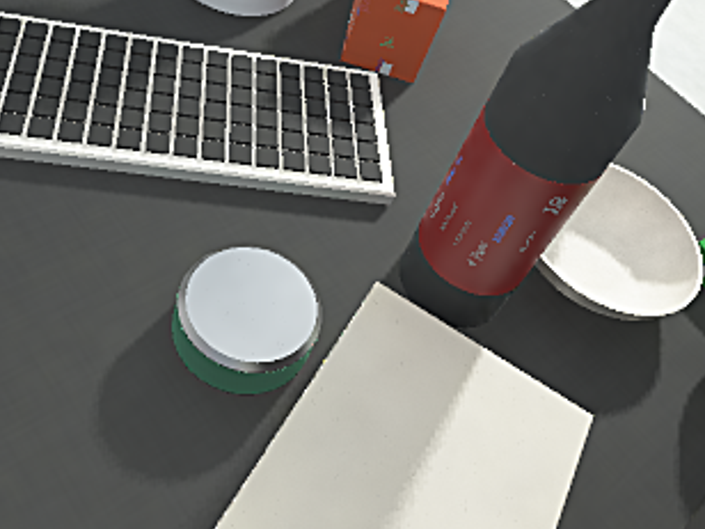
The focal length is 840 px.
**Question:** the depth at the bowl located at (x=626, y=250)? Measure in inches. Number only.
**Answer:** 25.6

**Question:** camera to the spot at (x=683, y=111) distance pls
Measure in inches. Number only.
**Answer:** 31.0

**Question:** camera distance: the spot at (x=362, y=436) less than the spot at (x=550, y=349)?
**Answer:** yes

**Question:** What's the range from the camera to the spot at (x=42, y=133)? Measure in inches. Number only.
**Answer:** 21.3

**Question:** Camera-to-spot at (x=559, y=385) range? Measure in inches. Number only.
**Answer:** 22.3

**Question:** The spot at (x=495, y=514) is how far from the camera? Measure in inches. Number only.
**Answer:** 18.8

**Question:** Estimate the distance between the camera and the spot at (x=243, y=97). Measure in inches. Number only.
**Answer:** 24.1

